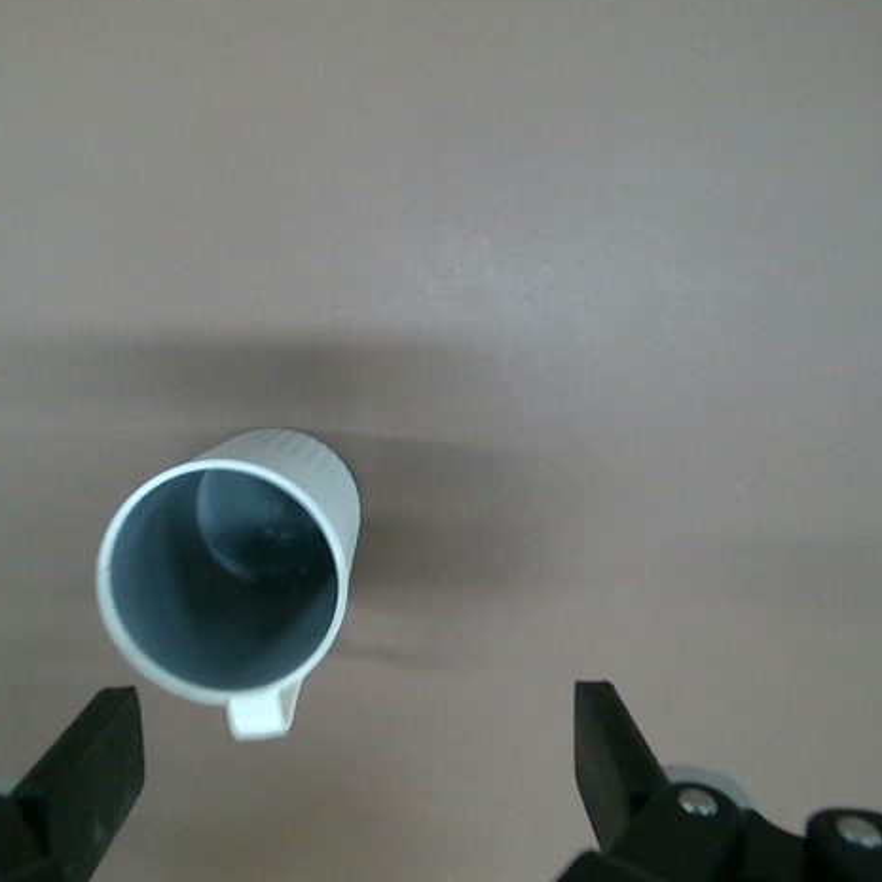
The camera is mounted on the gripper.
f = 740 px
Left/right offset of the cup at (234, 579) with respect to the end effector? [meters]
Left: 0.065 m.
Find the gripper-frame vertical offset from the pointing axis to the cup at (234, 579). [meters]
Down: 0.026 m.
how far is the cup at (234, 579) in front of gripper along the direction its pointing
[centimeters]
~16.3 cm.
